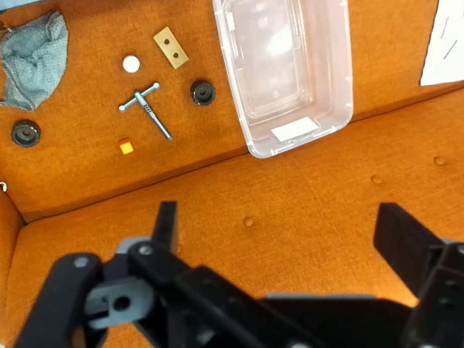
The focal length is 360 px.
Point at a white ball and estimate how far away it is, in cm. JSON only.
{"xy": [131, 64], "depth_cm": 80.3}
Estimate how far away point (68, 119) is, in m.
0.85
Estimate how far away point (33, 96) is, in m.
0.79
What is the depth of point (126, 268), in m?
0.11
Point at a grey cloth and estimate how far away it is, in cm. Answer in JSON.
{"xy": [34, 60], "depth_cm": 75.2}
